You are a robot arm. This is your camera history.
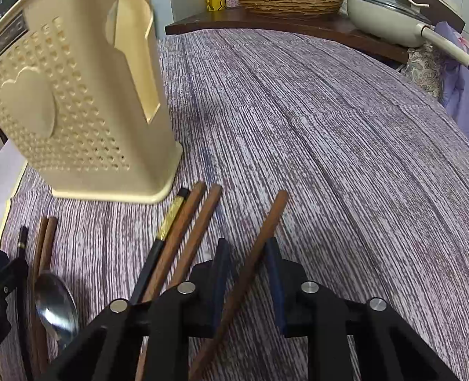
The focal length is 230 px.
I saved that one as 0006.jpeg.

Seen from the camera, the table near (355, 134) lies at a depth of 18.6 centimeters.
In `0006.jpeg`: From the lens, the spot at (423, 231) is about 12.1 centimeters away.
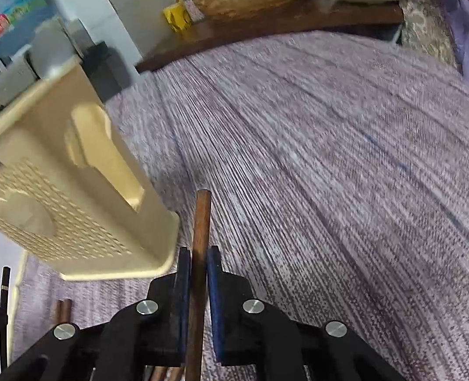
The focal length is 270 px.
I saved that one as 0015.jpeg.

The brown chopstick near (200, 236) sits 12.4 centimeters from the camera.
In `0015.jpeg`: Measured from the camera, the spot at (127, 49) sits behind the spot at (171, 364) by 70.4 centimeters.
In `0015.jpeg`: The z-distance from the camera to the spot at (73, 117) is 11.9 centimeters.
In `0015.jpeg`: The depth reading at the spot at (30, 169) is 10.7 centimeters.
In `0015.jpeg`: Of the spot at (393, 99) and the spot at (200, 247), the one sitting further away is the spot at (393, 99).
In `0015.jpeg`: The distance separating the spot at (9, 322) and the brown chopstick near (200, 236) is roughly 27.7 centimeters.
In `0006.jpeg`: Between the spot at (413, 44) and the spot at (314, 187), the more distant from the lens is the spot at (413, 44).
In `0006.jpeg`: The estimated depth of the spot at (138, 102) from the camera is 10.7 centimeters.
